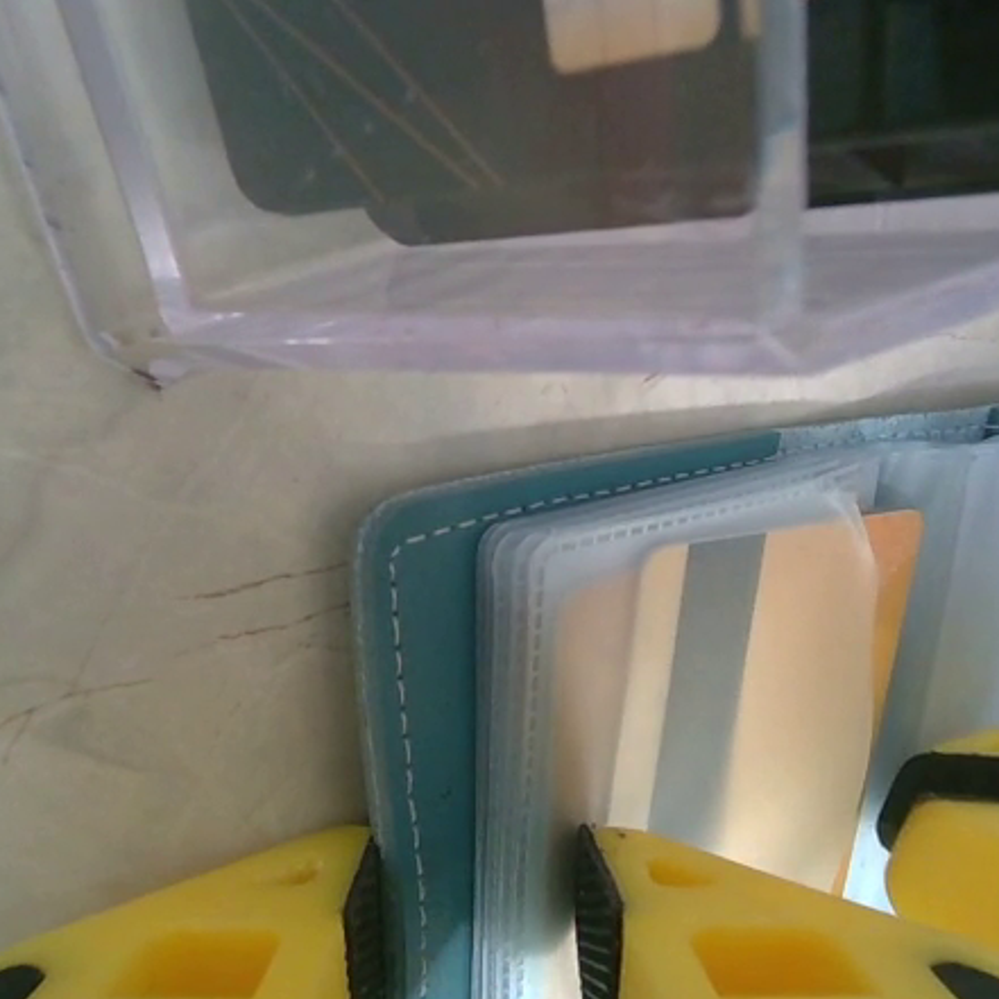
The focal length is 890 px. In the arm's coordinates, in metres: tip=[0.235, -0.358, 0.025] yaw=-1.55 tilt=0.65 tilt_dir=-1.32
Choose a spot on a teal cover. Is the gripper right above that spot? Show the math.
Teal cover: pixel (433, 649)
Spot straight below the gripper: (484, 874)
Offset right in the picture ≈ -0.004 m
Offset up in the picture ≈ 0.027 m
Picture right, in the arm's axes = (cos(yaw), sin(yaw)) = (cos(-1.55), sin(-1.55)) = (0.021, -1.000)
Picture up, in the arm's axes = (-sin(yaw), cos(yaw)) = (1.000, 0.021)
Move = offset right × picture right + offset up × picture up = -0.004 × (0.021, -1.000) + 0.027 × (1.000, 0.021) = (0.027, 0.005) m
Target = tip + move = (0.235, -0.358) + (0.027, 0.005) = (0.262, -0.353) m
Distance to move = √(0.027² + 0.005²) = 0.027 m
Lined up (within 0.02 m)? 0.027 ≥ 0.02, so no
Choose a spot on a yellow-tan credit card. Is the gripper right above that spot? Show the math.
Yellow-tan credit card: pixel (784, 671)
Spot straight below the gripper: (484, 874)
Offset right in the picture ≈ 0.041 m
Offset up in the picture ≈ 0.013 m
Picture right, in the arm's axes = (cos(yaw), sin(yaw)) = (cos(-1.55), sin(-1.55)) = (0.021, -1.000)
Picture up, in the arm's axes = (-sin(yaw), cos(yaw)) = (1.000, 0.021)
Move = offset right × picture right + offset up × picture up = 0.041 × (0.021, -1.000) + 0.013 × (1.000, 0.021) = (0.014, -0.041) m
Target = tip + move = (0.235, -0.358) + (0.014, -0.041) = (0.249, -0.399) m
Distance to move = √(0.014² + (-0.041)²) = 0.043 m
Lined up (within 0.02 m)? 0.043 ≥ 0.02, so no
